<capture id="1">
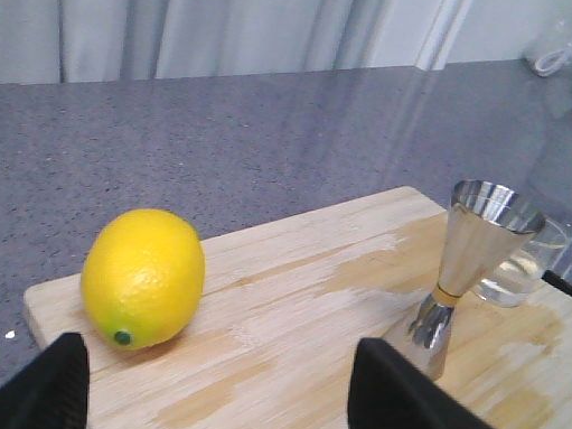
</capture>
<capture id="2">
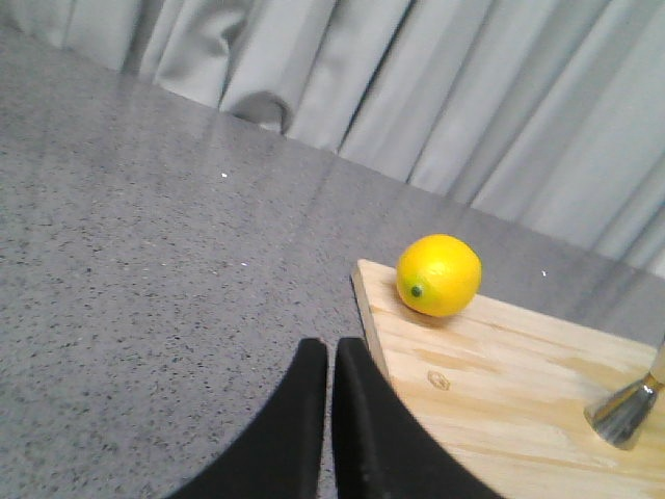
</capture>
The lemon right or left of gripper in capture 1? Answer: left
